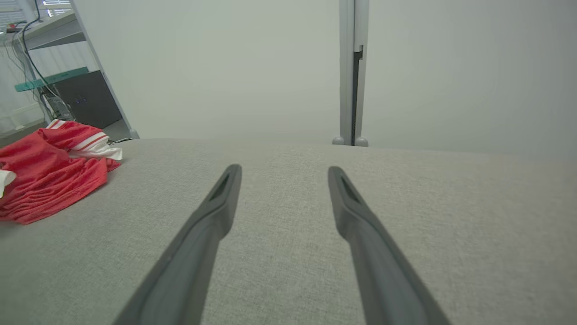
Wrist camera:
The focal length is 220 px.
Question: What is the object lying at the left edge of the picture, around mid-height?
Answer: A crumpled red and white cloth item

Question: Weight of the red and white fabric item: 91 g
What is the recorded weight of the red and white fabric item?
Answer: The recorded weight of the red and white fabric item is 91 g.

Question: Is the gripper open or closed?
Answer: It is open.

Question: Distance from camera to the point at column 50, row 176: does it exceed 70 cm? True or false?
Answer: false

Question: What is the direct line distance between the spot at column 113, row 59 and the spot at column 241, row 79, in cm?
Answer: Between the spot at column 113, row 59 and the spot at column 241, row 79, the distance is 58.8 cm.

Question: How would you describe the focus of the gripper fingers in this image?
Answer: The gripper fingers appear slightly blurred.

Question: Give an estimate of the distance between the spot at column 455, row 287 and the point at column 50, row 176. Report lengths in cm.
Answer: The distance separating the spot at column 455, row 287 and the point at column 50, row 176 is roughly 53.9 cm.

